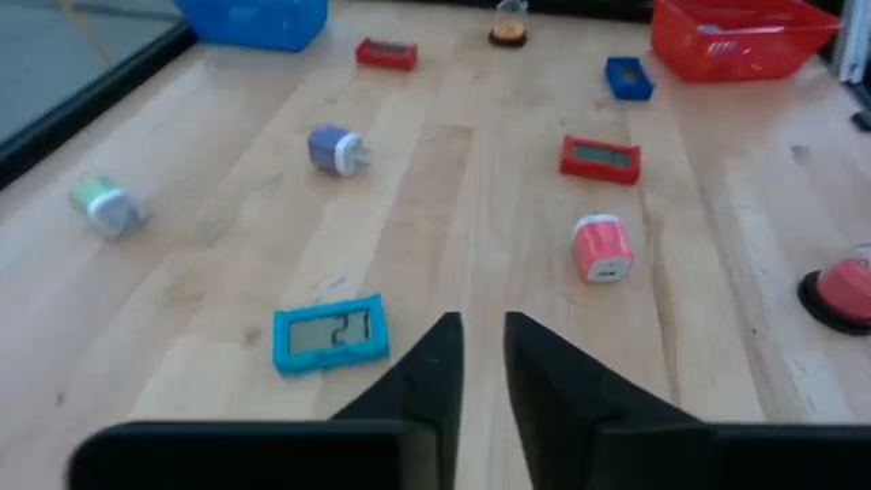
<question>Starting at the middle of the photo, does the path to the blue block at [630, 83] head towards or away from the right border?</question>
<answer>towards</answer>
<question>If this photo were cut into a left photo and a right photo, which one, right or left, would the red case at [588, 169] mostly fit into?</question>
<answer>right</answer>
